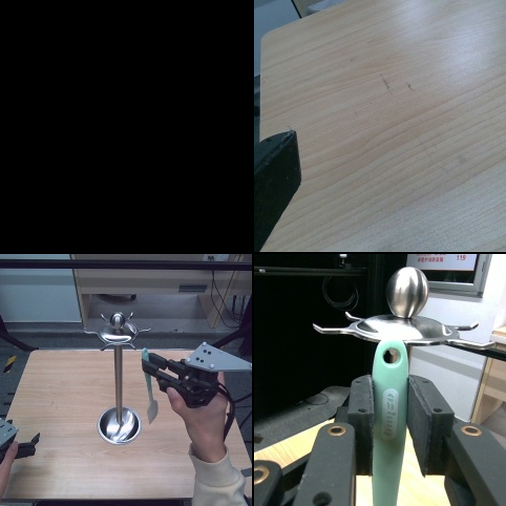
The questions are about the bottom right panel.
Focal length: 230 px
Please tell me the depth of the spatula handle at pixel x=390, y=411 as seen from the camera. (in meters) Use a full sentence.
The spatula handle at pixel x=390, y=411 appears at a camera distance of 0.11 m.
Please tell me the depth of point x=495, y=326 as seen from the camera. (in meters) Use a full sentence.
Point x=495, y=326 appears at a camera distance of 1.41 m.
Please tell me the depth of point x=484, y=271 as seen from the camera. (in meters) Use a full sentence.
Point x=484, y=271 appears at a camera distance of 1.32 m.
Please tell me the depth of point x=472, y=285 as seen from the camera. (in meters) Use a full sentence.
Point x=472, y=285 appears at a camera distance of 1.39 m.
